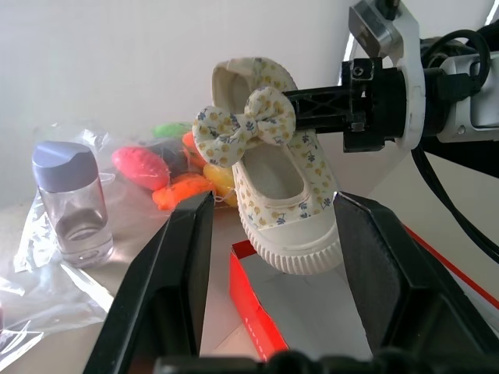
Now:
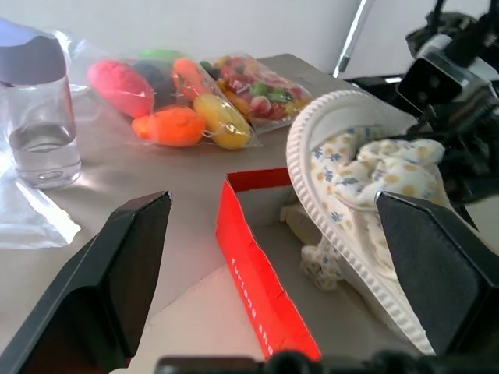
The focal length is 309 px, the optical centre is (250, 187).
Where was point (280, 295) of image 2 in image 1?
hidden
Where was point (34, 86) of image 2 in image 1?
[75, 190]
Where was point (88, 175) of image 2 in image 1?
[120, 250]
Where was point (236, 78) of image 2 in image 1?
hidden
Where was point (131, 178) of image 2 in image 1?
hidden
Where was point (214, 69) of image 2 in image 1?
hidden
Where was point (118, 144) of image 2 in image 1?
[142, 217]
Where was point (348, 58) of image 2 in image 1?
hidden
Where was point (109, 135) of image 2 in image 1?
[134, 211]
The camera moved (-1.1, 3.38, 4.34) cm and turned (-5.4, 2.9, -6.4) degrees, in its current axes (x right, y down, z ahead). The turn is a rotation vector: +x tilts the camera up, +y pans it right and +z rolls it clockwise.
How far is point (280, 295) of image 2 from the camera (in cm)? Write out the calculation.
Same point in image 1: hidden, so can't triangulate
Depth by eye ≈ 20.2 cm
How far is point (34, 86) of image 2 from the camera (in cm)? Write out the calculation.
Same point in image 1: (75, 190)
Lens distortion: small
Without the rotation = (75, 190) rotated by (5.4, -2.9, 6.4) degrees = (55, 139)
Parallax in y = 139 - 86 = 53 px
Pixels from centre = 139 - 187 = -48 px
Depth = (focal length · move down - pixels from centre · move ahead) / parallax = (309 · 3.38 - (-48) · 4.34) / 53 = (1044.42 - (-208.32)) / 53 = 1252.74 / 53 = 23.6 cm
